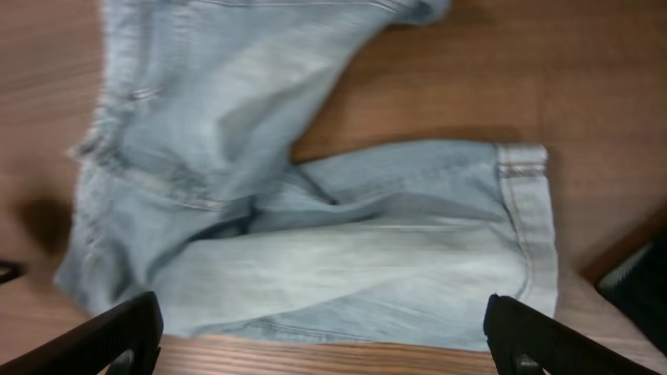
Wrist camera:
the hem at x=526, y=218 depth along approach from fingertips	6 in
the dark cloth at x=644, y=281 left-right relation to gripper	Right
sideways offset of the hem at x=526, y=218 from fingertips	Right by 6 in
the shorts at x=312, y=208 offset from the jaw tips along pointing direction	8 in
forward reach from the gripper tips to the dark cloth at x=644, y=281	5 in
